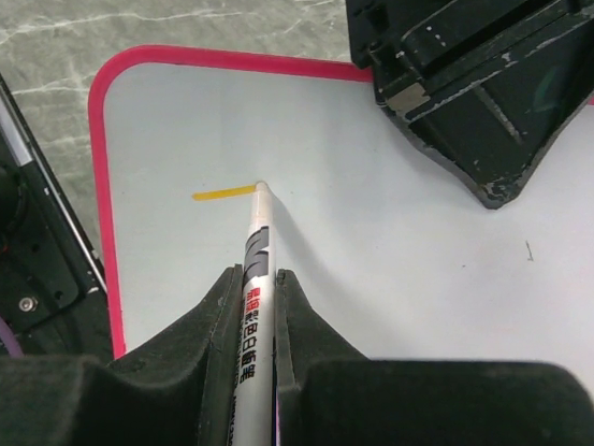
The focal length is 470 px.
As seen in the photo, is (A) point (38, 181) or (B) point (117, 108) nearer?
(B) point (117, 108)

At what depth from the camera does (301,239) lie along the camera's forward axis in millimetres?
185

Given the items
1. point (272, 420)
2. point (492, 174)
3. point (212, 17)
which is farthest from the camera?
point (212, 17)

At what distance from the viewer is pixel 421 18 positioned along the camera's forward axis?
10.9 centimetres

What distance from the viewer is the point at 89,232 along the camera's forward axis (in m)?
0.353

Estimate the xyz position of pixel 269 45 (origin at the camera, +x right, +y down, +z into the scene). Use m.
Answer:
(-0.024, -0.152, 0.399)

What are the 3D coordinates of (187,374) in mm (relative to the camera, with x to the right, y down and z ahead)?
(-16, 21, 65)

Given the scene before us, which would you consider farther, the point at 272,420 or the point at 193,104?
the point at 193,104

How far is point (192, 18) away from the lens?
1.306 ft

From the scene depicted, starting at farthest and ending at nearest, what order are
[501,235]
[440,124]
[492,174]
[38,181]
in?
[38,181], [501,235], [492,174], [440,124]

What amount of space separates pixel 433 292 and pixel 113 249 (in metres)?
0.137

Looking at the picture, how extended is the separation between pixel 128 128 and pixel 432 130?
0.345ft

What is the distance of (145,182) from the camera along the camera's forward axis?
0.175 m

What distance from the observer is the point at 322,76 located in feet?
0.530

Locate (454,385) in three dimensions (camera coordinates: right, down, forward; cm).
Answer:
(1.1, 1.2, 3.4)

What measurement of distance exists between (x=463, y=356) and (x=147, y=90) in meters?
0.179

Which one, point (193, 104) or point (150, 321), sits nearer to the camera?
point (193, 104)

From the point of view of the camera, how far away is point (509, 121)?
15.0 cm

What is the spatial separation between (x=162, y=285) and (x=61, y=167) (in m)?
0.221

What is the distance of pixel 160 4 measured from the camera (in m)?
0.398

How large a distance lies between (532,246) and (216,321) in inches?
6.03

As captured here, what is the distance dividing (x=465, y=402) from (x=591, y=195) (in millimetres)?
188

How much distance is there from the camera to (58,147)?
36.4 centimetres
